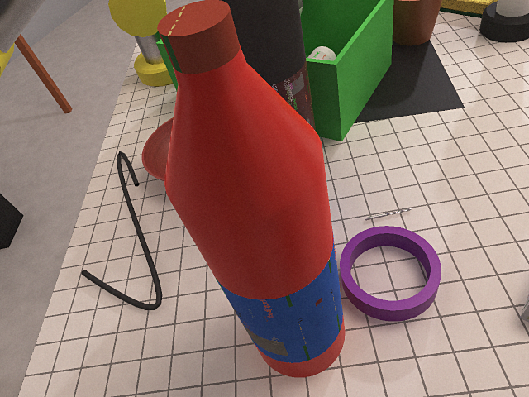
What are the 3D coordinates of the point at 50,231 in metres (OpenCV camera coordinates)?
(-0.852, 0.130, 1.548)

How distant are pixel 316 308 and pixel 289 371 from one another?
10.9 cm

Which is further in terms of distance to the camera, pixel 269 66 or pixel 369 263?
pixel 369 263

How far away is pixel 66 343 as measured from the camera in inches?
16.79

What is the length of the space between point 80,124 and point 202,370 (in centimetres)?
196.4

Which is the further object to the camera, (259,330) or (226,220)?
(259,330)

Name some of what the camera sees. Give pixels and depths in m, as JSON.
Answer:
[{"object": "bottle", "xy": [252, 193], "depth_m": 0.178}]

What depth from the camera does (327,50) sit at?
62.3cm

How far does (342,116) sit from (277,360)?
327 mm

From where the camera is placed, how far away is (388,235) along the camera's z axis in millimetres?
409

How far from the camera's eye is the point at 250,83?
16.9 cm

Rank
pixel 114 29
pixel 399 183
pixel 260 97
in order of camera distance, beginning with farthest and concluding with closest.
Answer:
pixel 114 29 > pixel 399 183 > pixel 260 97

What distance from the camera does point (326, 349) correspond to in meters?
0.326

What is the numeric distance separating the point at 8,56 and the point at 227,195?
28.88 inches

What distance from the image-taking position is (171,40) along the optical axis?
0.148m

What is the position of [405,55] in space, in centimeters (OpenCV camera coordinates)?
(23.7, -24.1, 65.4)

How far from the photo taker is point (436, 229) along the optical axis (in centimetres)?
42.6

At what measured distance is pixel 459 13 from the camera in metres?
0.701
